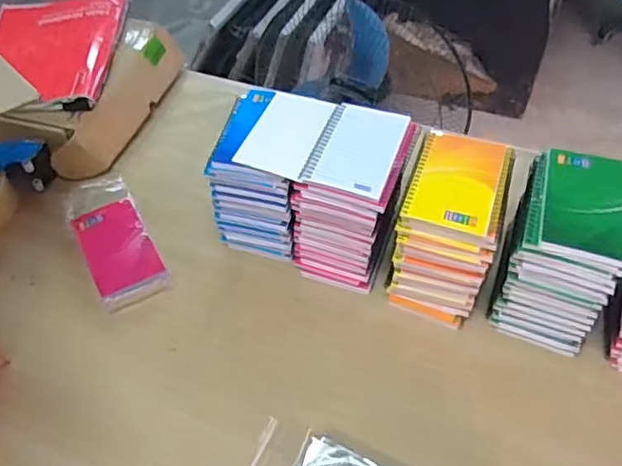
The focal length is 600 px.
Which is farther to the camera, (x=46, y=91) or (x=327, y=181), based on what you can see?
(x=46, y=91)

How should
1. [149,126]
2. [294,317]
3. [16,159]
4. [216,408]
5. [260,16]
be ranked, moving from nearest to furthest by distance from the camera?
1. [216,408]
2. [294,317]
3. [16,159]
4. [149,126]
5. [260,16]

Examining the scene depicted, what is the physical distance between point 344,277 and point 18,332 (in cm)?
39.3

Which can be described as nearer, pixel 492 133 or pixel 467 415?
pixel 467 415

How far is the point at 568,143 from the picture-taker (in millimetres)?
2491

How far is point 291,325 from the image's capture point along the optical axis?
2.254 ft

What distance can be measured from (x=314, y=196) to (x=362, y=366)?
0.194 m

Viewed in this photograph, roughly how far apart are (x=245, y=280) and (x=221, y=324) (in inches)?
2.56

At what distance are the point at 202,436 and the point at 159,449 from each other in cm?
4.4

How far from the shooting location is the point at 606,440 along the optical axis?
0.631 metres

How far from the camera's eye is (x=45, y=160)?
0.852m

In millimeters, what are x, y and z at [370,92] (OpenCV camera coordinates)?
(113, -270, 1152)

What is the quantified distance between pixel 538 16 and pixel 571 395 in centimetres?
202.5

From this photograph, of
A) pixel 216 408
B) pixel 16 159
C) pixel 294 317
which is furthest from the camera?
pixel 16 159

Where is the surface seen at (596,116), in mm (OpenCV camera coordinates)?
(1160, -479, 2517)

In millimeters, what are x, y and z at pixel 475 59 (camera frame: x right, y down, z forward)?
(664, -708, 2461)

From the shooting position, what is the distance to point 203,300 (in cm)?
71.0

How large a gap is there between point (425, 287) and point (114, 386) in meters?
0.361

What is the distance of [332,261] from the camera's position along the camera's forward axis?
741 millimetres

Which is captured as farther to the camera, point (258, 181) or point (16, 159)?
point (16, 159)

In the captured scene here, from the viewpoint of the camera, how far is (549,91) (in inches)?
100.85

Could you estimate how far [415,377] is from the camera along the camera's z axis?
67.5 cm

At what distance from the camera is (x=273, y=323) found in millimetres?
685
